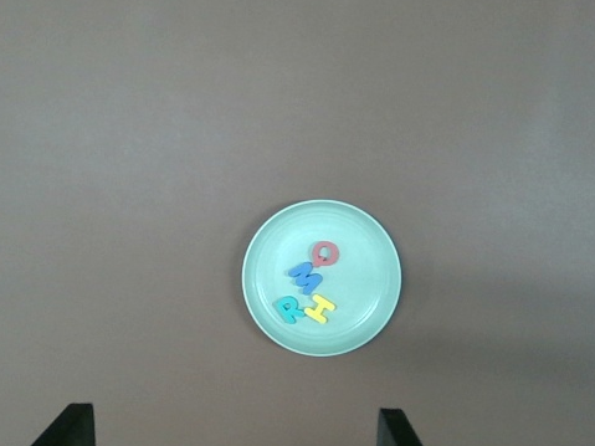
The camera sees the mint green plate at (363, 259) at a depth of 62.8 centimeters.
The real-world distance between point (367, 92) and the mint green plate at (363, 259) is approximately 21.2 centimeters.
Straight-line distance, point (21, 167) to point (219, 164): 26.4 centimeters.
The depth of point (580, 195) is 63.8 centimeters.
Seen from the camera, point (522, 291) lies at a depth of 63.9 centimeters.
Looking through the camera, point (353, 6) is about 62.3 centimeters away.
